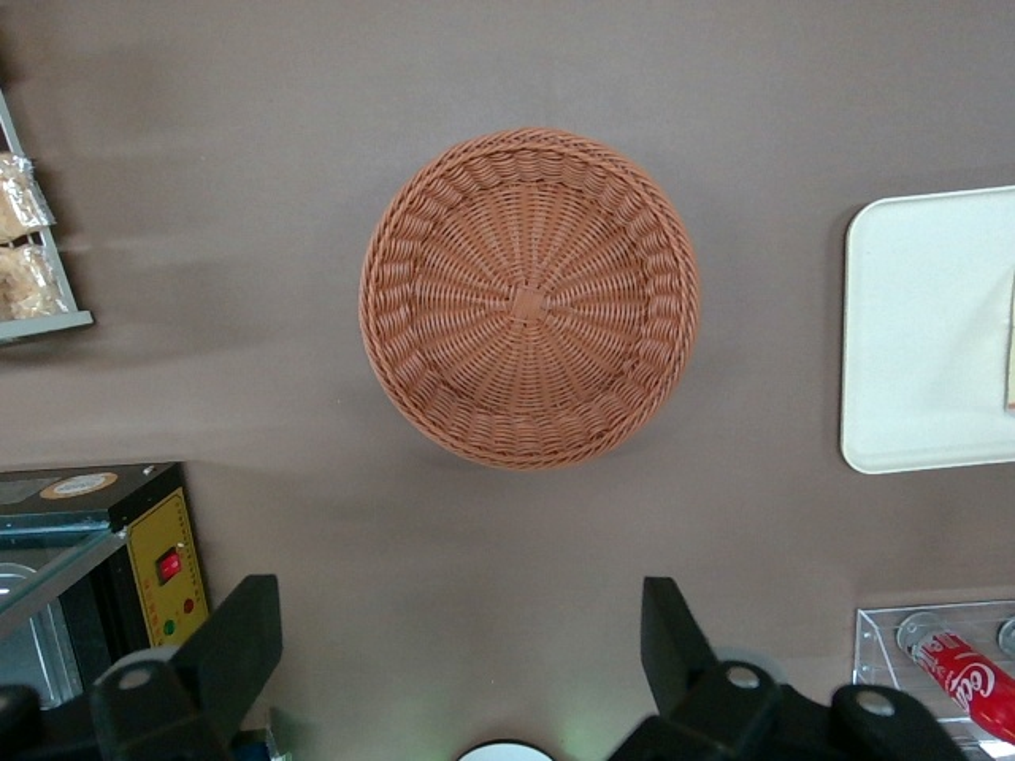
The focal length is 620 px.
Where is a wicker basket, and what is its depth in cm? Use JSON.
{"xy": [530, 292], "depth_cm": 57.2}
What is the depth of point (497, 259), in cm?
56.5
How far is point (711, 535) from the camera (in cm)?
64.0
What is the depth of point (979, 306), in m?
0.58
